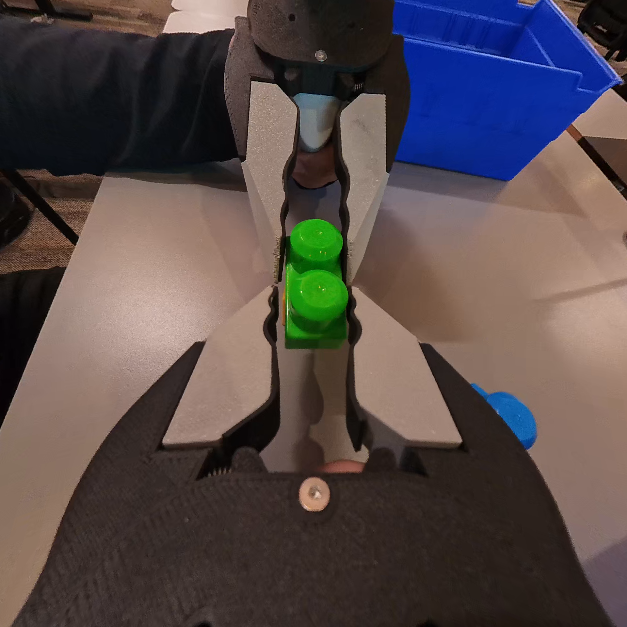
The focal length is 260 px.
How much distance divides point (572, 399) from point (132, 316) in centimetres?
32.9

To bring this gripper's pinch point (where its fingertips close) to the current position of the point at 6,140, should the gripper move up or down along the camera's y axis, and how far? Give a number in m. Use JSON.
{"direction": "up", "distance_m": 0.130}

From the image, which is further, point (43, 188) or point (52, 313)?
point (43, 188)

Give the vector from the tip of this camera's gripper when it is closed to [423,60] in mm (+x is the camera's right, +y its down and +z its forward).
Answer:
(90, -190, 61)

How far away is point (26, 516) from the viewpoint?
5.31 inches

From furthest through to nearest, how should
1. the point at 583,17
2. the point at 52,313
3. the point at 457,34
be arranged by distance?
1. the point at 583,17
2. the point at 457,34
3. the point at 52,313

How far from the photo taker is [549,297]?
0.781ft

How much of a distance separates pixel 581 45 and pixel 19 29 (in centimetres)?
48.2

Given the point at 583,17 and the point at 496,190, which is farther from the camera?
the point at 583,17

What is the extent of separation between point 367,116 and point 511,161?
0.796 feet

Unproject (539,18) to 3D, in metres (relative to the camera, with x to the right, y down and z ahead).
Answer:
(0.264, -0.344, 0.307)

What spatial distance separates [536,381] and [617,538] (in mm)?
94

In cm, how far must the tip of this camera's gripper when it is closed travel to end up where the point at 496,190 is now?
28.6

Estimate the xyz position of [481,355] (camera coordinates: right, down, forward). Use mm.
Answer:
(130, 33, 204)

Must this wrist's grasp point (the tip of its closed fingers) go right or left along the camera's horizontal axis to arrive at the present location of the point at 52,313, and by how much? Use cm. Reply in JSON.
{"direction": "left", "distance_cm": 18.2}

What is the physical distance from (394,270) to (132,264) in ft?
0.71

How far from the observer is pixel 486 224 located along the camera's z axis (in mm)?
273

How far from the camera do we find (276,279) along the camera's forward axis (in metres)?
0.15

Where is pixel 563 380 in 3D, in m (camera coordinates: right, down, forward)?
(0.192, 0.052, 0.202)

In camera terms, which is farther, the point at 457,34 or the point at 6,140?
the point at 457,34

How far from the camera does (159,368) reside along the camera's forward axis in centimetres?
17.5

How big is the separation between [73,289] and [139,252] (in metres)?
0.05

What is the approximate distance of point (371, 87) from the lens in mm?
140

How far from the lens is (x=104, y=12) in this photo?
1.96 m

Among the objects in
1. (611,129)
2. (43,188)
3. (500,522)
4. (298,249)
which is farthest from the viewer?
(43,188)

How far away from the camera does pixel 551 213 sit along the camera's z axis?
0.29 meters

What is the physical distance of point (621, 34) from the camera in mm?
1679
